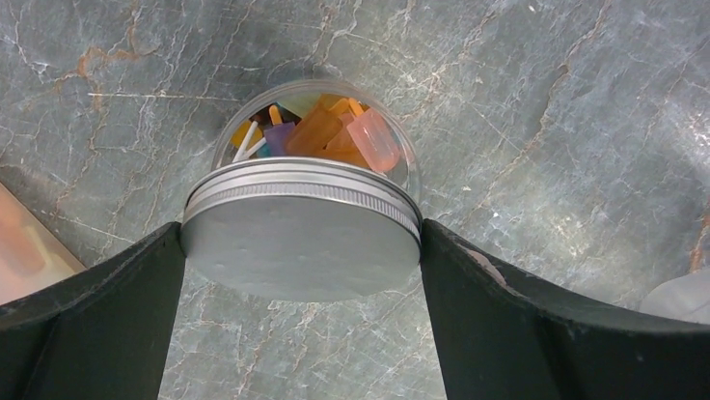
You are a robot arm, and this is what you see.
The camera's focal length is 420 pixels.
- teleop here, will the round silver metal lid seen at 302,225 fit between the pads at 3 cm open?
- no
